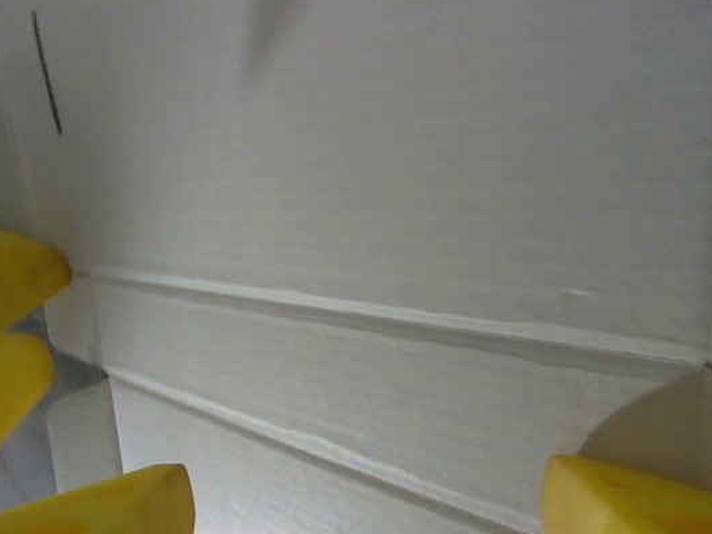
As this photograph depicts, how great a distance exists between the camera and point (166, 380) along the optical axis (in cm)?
17.8

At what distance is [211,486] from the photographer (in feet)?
0.559

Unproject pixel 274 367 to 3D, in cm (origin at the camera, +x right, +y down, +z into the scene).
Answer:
(-2.2, 2.7, 14.0)

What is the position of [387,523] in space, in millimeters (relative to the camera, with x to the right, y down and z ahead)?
(7, 61, 123)

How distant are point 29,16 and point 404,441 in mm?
203

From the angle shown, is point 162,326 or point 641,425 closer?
point 641,425

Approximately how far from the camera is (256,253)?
0.453ft

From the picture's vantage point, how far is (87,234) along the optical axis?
198 millimetres

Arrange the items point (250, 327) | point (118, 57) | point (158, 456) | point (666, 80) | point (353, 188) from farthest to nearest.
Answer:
point (158, 456), point (118, 57), point (250, 327), point (353, 188), point (666, 80)

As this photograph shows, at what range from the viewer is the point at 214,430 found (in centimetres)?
16.5

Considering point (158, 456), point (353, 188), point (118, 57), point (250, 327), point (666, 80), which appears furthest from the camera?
point (158, 456)

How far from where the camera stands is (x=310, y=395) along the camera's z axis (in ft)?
0.438

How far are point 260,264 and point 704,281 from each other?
0.098 meters

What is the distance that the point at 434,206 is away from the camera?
0.337 feet

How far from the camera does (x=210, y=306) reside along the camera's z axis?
0.155m

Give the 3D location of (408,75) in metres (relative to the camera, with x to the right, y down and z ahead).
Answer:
(0.010, -0.037, 0.102)

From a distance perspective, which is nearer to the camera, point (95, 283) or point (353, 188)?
point (353, 188)

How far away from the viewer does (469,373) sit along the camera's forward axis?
103mm

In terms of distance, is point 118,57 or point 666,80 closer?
point 666,80

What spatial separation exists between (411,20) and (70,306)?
0.607ft

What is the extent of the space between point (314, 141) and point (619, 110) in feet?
0.208

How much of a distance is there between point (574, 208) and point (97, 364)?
19.3cm

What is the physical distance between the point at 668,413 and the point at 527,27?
0.214ft
